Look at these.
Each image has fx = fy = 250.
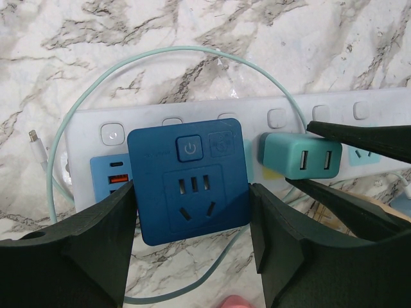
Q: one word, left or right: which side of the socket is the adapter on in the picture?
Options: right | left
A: left
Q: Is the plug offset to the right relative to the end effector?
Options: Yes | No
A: Yes
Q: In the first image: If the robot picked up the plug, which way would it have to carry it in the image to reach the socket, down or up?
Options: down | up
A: up
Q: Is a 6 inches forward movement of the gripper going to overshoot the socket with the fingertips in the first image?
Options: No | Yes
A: Yes
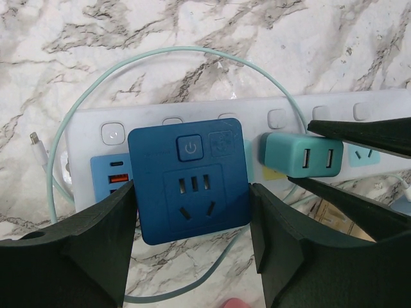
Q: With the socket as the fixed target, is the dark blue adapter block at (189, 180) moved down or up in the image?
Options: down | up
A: up
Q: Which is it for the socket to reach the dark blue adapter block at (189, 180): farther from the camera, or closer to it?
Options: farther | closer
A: closer
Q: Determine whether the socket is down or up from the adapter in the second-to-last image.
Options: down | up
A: up
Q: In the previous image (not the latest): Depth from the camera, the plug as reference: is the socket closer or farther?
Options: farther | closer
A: farther
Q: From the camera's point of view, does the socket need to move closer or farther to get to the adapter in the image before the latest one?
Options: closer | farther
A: closer
